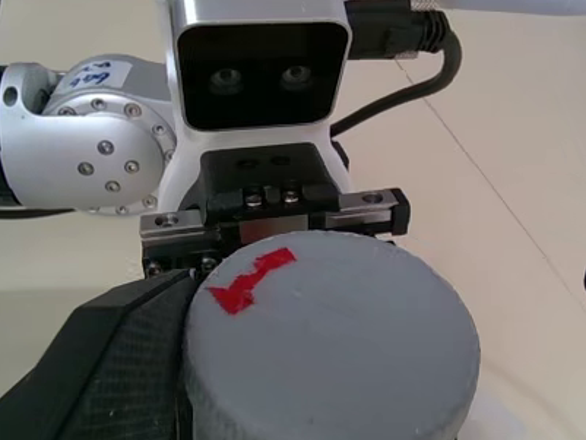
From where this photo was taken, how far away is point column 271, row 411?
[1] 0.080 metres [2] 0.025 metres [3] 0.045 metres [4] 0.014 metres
1

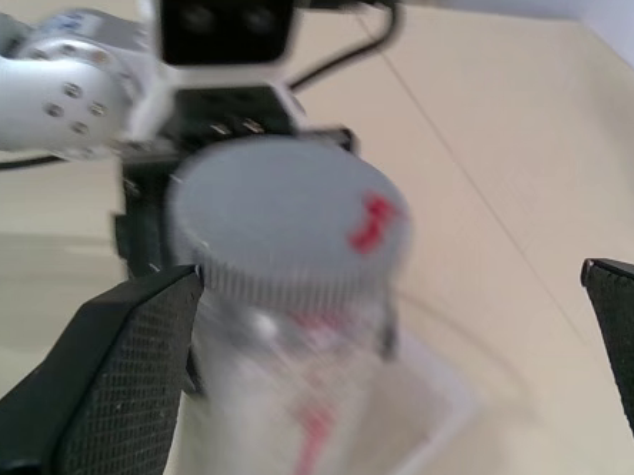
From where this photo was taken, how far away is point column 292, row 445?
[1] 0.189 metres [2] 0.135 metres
2

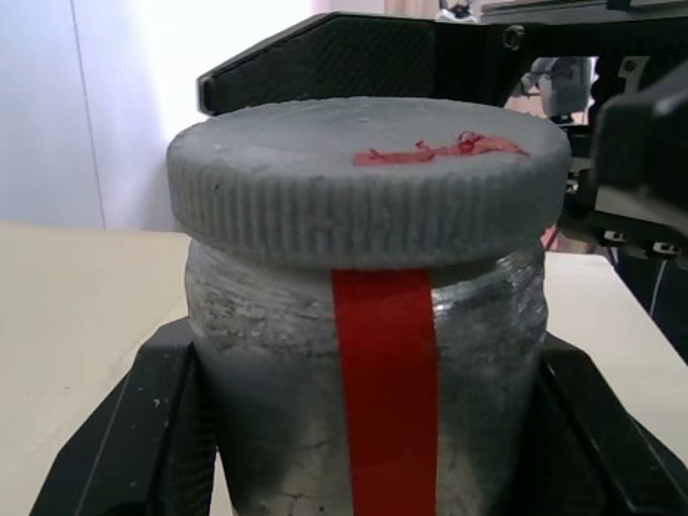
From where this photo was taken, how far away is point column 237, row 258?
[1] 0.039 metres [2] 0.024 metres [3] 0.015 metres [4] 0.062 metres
4

